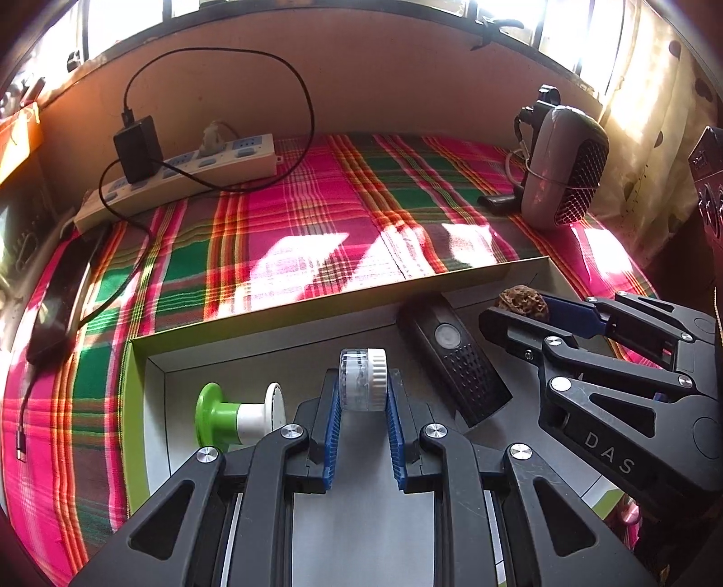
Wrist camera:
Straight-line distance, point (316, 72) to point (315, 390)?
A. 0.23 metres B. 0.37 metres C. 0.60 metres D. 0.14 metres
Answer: B
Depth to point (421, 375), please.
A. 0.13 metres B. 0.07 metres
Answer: A
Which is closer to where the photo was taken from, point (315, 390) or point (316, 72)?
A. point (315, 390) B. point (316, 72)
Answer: A
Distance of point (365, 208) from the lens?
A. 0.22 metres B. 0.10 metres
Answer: A
